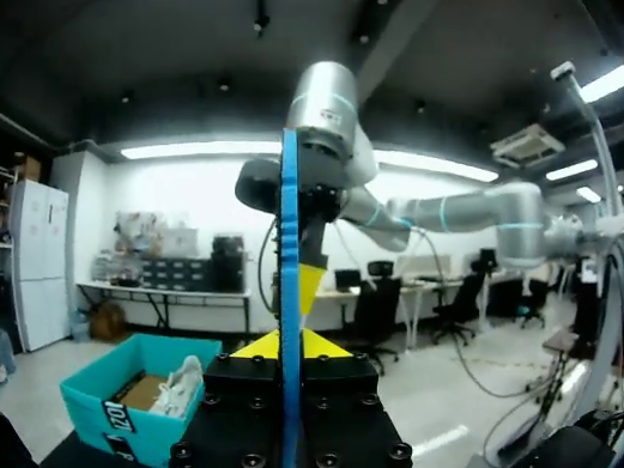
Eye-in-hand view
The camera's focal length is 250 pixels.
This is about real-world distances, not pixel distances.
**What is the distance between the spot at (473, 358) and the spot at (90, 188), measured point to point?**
5.24 metres

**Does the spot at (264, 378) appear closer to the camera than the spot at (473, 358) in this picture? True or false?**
true

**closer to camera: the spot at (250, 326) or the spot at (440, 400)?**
the spot at (440, 400)

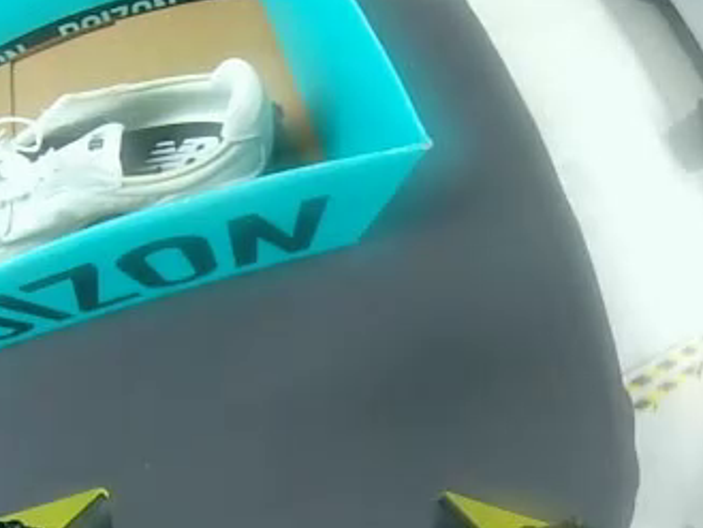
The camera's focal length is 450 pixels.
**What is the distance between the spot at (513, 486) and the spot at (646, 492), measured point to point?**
1.42 metres

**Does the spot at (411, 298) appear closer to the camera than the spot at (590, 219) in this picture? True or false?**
true

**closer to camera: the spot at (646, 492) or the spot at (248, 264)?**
the spot at (248, 264)

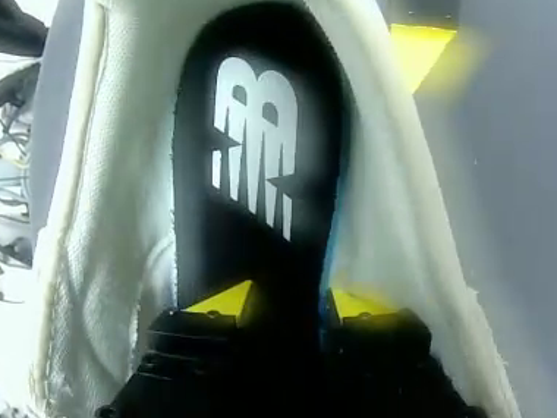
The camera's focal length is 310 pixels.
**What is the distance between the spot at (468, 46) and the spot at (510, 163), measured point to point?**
0.06 metres

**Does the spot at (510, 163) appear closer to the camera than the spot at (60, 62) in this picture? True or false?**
true

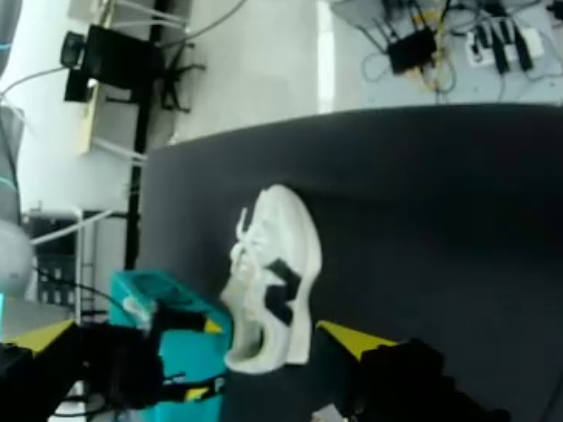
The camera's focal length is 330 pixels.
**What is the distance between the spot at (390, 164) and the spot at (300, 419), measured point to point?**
0.42 metres

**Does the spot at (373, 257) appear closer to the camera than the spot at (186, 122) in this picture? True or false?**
true

